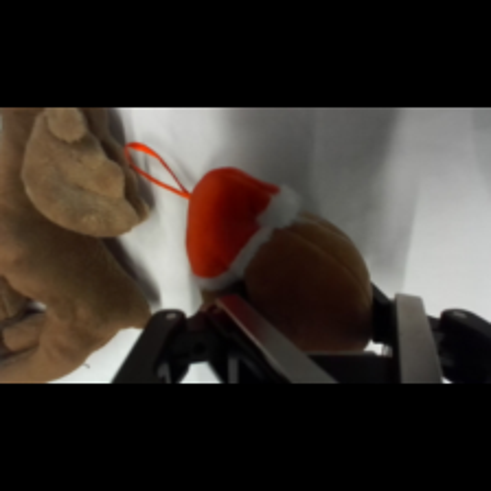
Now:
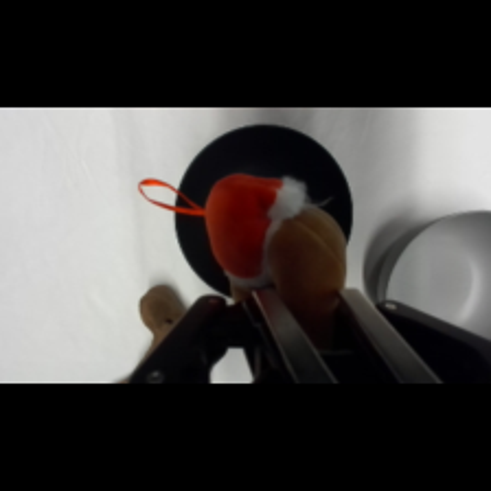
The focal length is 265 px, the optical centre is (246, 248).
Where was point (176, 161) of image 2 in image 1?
out of view
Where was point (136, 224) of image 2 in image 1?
out of view
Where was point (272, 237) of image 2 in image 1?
moved
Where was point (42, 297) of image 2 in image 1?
out of view
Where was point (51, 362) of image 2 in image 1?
out of view
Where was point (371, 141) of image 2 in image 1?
out of view
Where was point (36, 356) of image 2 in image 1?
out of view
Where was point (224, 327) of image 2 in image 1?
on the gripper
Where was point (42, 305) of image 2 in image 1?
out of view
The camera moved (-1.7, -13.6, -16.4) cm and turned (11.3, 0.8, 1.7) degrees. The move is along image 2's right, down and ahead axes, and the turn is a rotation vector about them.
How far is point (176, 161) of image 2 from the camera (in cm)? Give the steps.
Match in image 1: out of view, so can't triangulate
Depth by eye ≈ 31.9 cm
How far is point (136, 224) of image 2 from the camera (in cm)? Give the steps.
Match in image 1: out of view, so can't triangulate
Depth by eye ≈ 32.8 cm
